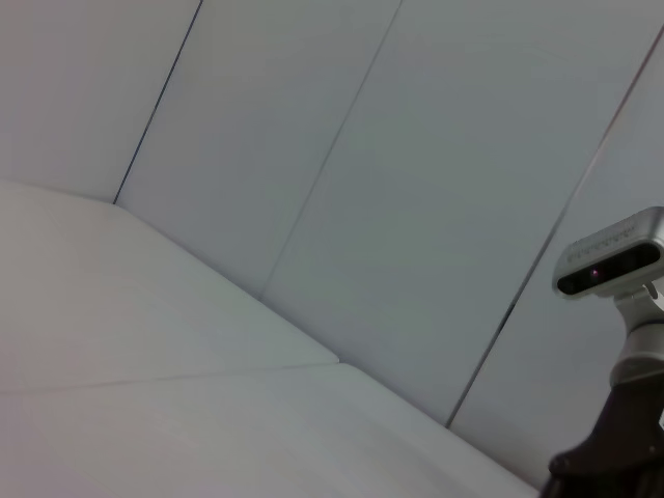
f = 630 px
depth reading for the spot at pixel [155, 437] = 51 centimeters
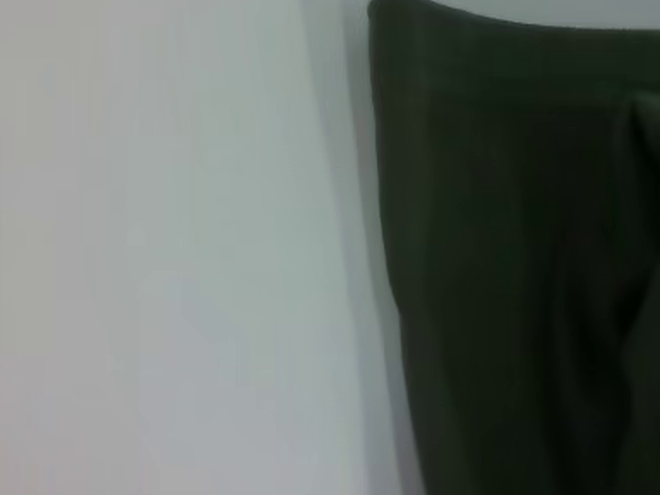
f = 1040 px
depth reading for the shirt at [642, 321] = 18 centimeters
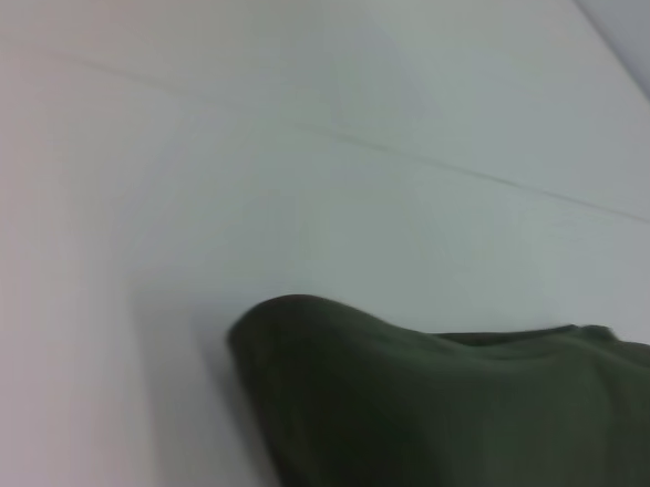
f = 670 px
depth reading for the spot at pixel [401, 166] = 40 centimeters
